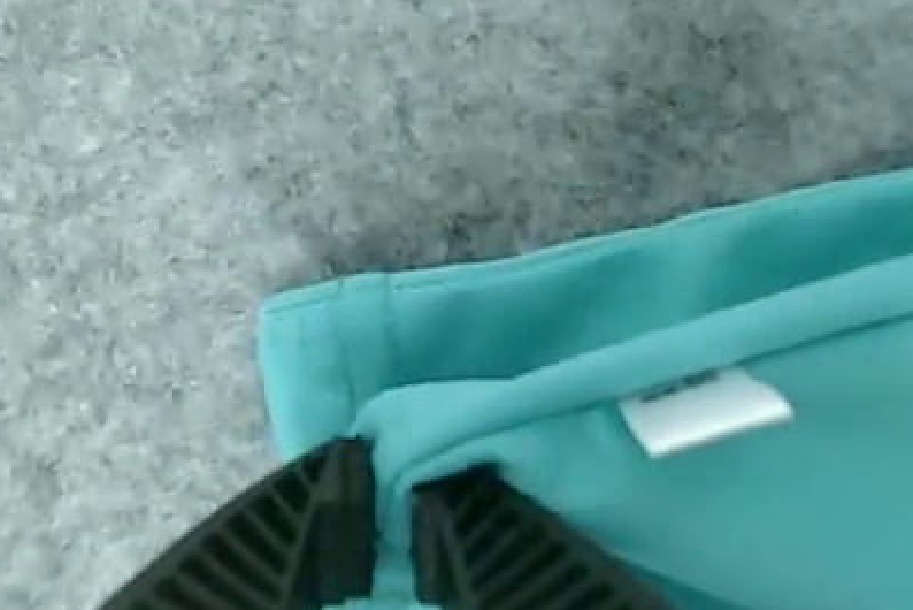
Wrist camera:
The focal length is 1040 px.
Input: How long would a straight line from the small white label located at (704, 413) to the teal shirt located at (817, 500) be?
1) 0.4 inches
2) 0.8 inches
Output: 2
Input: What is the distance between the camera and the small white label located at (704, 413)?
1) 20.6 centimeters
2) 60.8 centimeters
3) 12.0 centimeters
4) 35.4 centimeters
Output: 3
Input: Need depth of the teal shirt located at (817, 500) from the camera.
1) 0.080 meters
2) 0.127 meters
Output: 2
